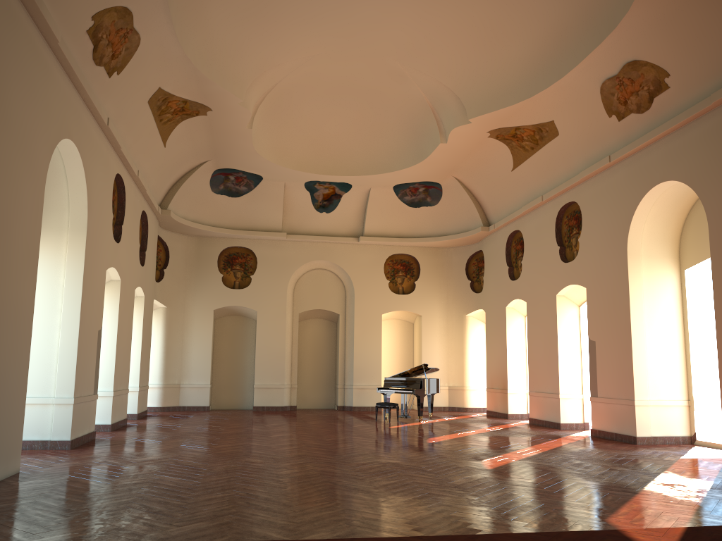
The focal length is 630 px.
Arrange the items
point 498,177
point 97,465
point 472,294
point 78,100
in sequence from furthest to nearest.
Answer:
point 472,294, point 498,177, point 78,100, point 97,465

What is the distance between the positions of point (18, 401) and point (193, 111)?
7901 mm

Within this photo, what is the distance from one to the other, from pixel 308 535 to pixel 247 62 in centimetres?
1037

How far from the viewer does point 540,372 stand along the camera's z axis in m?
15.1

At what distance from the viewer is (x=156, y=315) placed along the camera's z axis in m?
18.4

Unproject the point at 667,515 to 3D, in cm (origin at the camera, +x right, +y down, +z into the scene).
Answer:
(276, 216, 563)

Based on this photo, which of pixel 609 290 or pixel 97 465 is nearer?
pixel 97 465

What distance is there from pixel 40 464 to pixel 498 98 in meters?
10.8

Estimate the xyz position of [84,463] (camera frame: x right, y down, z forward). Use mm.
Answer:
(-3640, 2470, 8244)

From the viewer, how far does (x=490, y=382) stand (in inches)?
718

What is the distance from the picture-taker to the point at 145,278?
15.7 m

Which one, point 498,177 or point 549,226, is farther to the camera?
point 498,177

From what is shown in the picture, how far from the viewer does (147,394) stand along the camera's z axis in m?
16.7

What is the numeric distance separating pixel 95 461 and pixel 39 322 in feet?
8.71

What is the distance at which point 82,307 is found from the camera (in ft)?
33.0

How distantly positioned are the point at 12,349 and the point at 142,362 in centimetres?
886

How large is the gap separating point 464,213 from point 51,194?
39.6 ft

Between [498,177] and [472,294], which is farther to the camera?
[472,294]

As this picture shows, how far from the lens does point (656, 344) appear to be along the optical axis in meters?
11.6

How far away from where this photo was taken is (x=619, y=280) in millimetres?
11963

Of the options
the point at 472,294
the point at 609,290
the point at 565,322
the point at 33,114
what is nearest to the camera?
the point at 33,114

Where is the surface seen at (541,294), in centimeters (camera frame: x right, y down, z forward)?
(439, 42, 1517)

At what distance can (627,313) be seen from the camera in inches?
460
